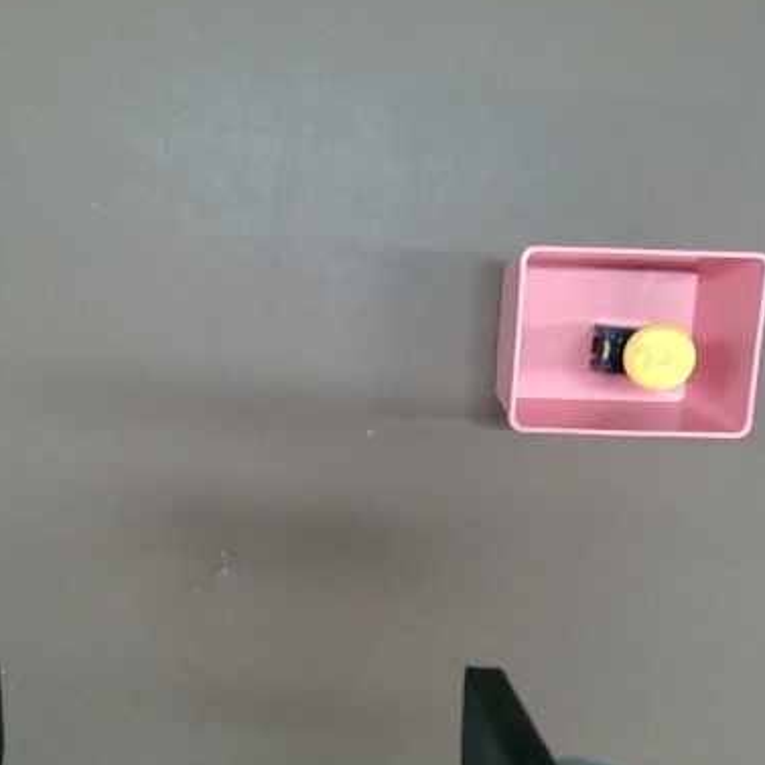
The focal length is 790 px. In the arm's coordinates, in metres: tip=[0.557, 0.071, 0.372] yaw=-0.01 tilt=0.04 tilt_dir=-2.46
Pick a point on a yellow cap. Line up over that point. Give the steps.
Yellow cap: pixel (658, 352)
Going straight down, the gripper lands at: (287, 410)
Gap right in the image ~ 0.213 m
Gap up in the image ~ 0.044 m
Image right, in the arm's axes = (cos(yaw), sin(yaw)) = (cos(-0.01), sin(-0.01)) = (1.000, -0.010)
Image up, in the arm's axes = (-sin(yaw), cos(yaw)) = (0.010, 1.000)
Move = gap right * image right + gap up * image up = 0.213 * (1.000, -0.010) + 0.044 * (0.010, 1.000) = (0.213, 0.042) m
New position = tip + move = (0.557, 0.071) + (0.213, 0.042) = (0.770, 0.113) m
Length of the move = sqrt(0.213**2 + 0.042**2) = 0.217 m
Lined up already (within 0.02 m)? 0.217 >= 0.02, so no
